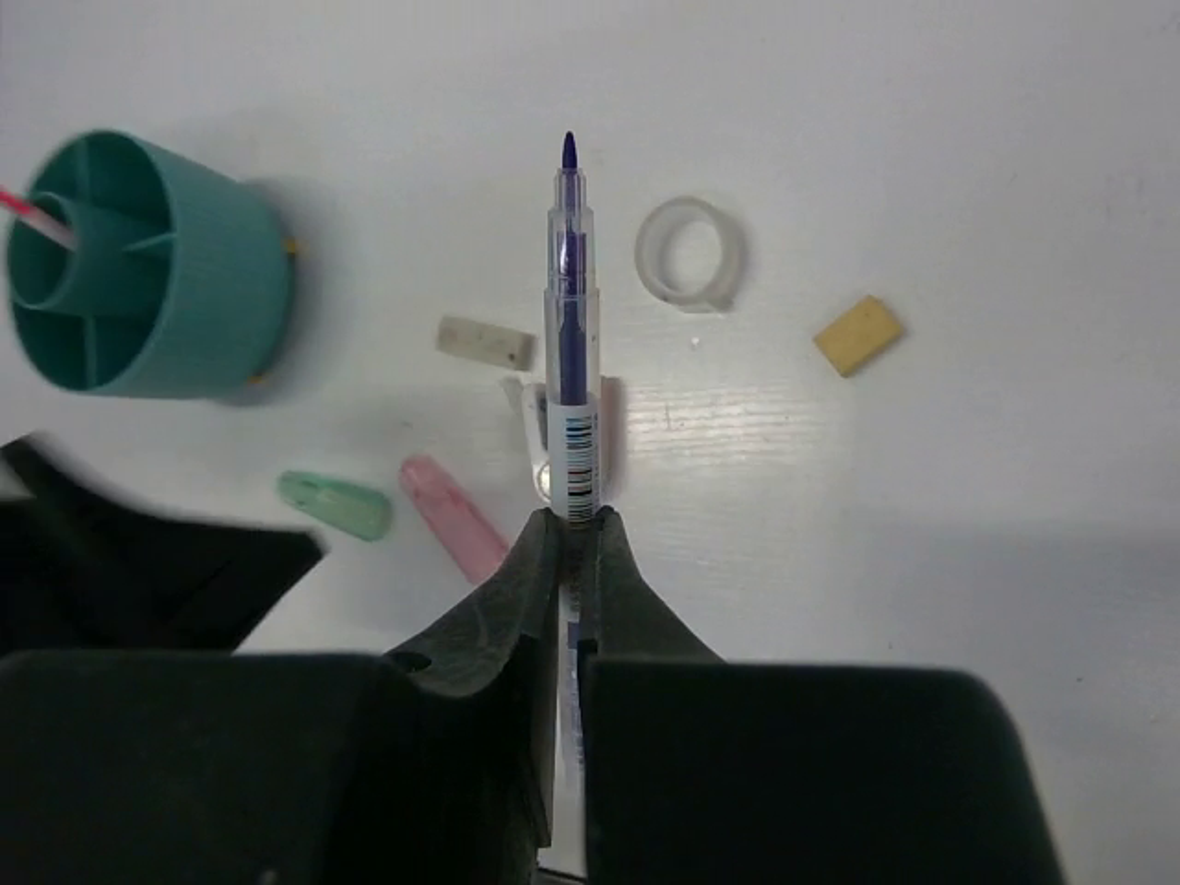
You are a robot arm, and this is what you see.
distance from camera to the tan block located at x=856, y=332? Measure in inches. That's 12.6 inches.
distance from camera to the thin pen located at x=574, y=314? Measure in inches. That's 5.3 inches.
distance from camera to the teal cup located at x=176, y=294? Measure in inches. That's 14.7 inches.
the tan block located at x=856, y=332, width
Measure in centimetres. That'd be about 3.3 centimetres.
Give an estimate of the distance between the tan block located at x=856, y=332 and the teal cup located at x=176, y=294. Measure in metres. 0.340 metres or so.
